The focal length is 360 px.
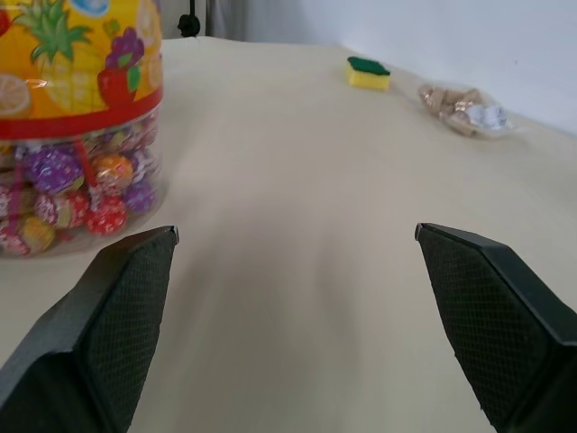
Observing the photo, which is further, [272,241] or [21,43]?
[272,241]

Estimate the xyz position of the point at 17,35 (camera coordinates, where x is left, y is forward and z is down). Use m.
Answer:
(0.100, 0.133, -0.068)

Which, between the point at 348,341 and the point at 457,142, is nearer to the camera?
the point at 348,341

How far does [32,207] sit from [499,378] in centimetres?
20.2

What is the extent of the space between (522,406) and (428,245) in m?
0.04

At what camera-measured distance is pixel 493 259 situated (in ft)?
0.24

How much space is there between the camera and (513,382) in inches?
2.48

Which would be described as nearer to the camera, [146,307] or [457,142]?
[146,307]

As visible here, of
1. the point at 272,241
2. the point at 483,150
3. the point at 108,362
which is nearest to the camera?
the point at 108,362

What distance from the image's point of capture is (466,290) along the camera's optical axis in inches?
3.05

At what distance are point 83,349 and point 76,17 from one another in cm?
14.1

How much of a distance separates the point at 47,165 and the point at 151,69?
70 millimetres

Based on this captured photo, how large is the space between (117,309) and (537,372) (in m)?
0.07

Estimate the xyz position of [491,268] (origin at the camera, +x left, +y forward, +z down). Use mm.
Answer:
(-41, 70, 11)

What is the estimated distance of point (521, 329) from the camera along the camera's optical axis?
0.202ft

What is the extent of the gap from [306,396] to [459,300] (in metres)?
0.09

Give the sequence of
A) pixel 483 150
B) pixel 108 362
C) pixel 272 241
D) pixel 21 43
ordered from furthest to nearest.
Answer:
pixel 483 150, pixel 272 241, pixel 21 43, pixel 108 362

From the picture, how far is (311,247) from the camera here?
228 millimetres

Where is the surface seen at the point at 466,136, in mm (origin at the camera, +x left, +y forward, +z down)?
(-228, 440, -98)

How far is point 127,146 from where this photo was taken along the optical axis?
0.623 feet

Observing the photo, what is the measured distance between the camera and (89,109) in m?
0.16

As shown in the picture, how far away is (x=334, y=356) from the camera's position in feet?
0.55

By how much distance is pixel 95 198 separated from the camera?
0.19 m
